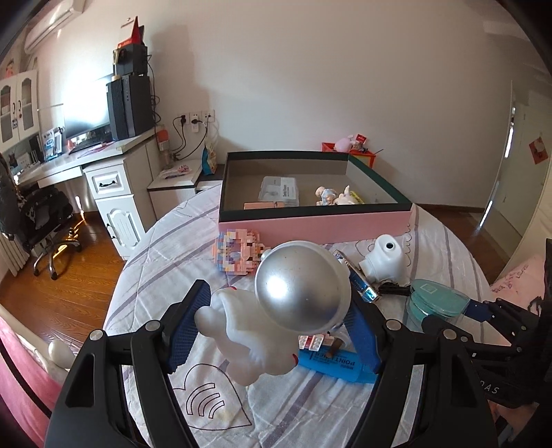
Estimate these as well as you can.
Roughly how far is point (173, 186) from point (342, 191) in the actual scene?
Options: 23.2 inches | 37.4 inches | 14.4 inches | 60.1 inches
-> 37.4 inches
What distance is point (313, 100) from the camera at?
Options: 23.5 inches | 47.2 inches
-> 47.2 inches
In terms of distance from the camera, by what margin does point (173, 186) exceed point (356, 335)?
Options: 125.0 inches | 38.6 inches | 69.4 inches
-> 38.6 inches
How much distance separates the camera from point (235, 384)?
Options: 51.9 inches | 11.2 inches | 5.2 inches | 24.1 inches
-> 5.2 inches
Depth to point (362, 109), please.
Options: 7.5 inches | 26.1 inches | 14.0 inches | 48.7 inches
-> 48.7 inches
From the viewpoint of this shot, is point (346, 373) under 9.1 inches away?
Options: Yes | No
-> Yes
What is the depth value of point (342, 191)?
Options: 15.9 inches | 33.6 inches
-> 15.9 inches
